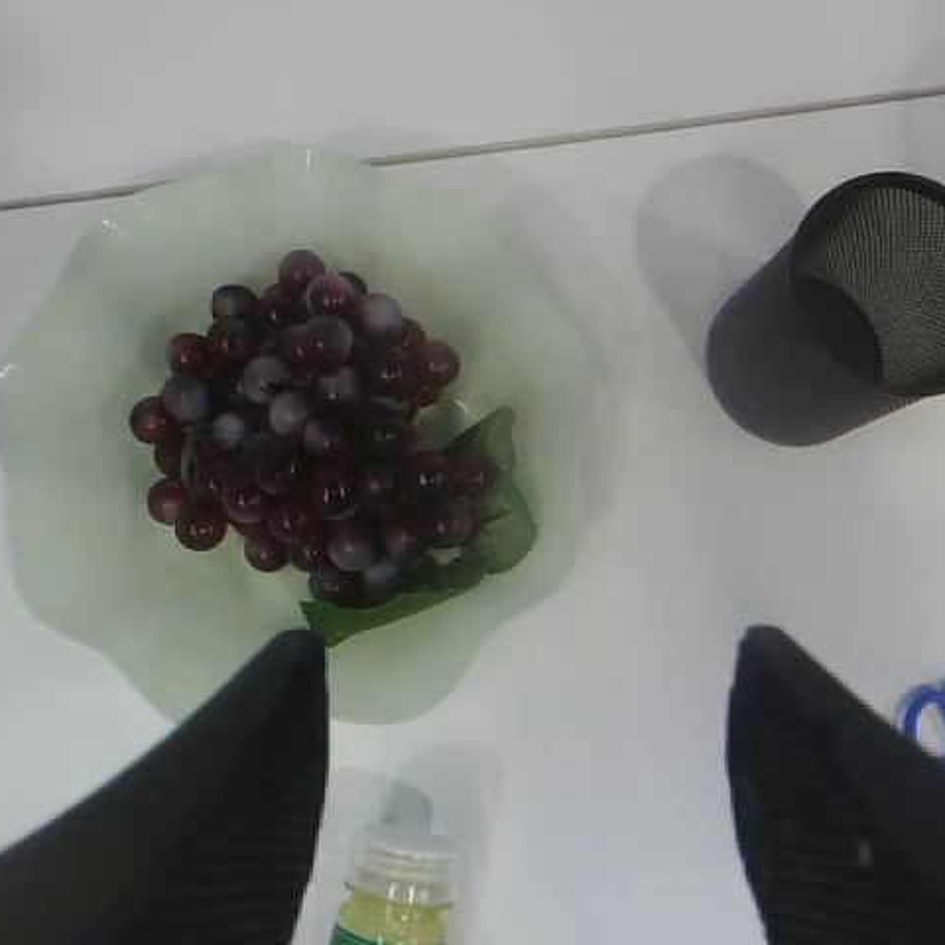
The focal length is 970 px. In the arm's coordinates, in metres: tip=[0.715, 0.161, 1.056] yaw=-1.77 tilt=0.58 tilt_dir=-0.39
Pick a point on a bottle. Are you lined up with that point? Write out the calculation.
Bottle: pixel (400, 881)
Spot straight below the gripper: (440, 653)
Offset right in the image ≈ -0.011 m
Offset up in the image ≈ -0.077 m
Image right, in the arm's axes = (cos(yaw), sin(yaw)) = (cos(-1.77), sin(-1.77)) = (-0.198, -0.980)
Image up, in the arm's axes = (-sin(yaw), cos(yaw)) = (0.980, -0.198)
Move = offset right × image right + offset up × image up = -0.011 × (-0.198, -0.980) + (-0.077) × (0.980, -0.198) = (-0.073, 0.026) m
New position = tip + move = (0.715, 0.161) + (-0.073, 0.026) = (0.642, 0.187) m
Length of the move = √((-0.073)² + 0.026²) = 0.077 m
Lined up (within 0.02 m)? 0.077 ≥ 0.02, so no
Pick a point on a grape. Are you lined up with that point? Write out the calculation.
Grape: pixel (154, 424)
Spot straight below the gripper: (440, 653)
Offset right in the image ≈ -0.109 m
Offset up in the image ≈ 0.084 m
Image right, in the arm's axes = (cos(yaw), sin(yaw)) = (cos(-1.77), sin(-1.77)) = (-0.198, -0.980)
Image up, in the arm's axes = (-sin(yaw), cos(yaw)) = (0.980, -0.198)
Move = offset right × image right + offset up × image up = -0.109 × (-0.198, -0.980) + 0.084 × (0.980, -0.198) = (0.104, 0.090) m
New position = tip + move = (0.715, 0.161) + (0.104, 0.090) = (0.819, 0.251) m
Length of the move = √(0.104² + 0.090²) = 0.138 m
Lined up (within 0.02 m)? 0.138 ≥ 0.02, so no
